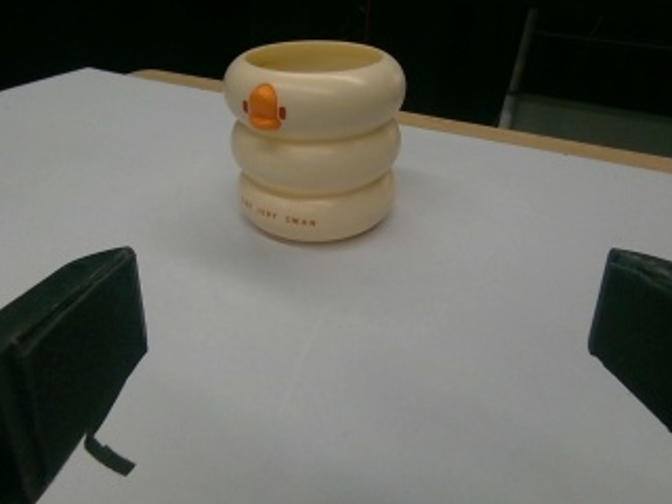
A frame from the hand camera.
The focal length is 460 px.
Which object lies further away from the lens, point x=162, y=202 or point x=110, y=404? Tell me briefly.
Farther: point x=162, y=202
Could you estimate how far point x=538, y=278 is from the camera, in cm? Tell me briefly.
Roughly 25.1 cm from the viewpoint.
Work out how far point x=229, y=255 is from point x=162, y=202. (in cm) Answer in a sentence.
The distance is about 8.5 cm.
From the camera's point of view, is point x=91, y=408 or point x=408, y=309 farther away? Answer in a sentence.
It would be point x=408, y=309.
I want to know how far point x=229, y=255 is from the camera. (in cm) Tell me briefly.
Roughly 26.6 cm from the viewpoint.
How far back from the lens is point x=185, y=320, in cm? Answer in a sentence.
It's 22.3 cm away.
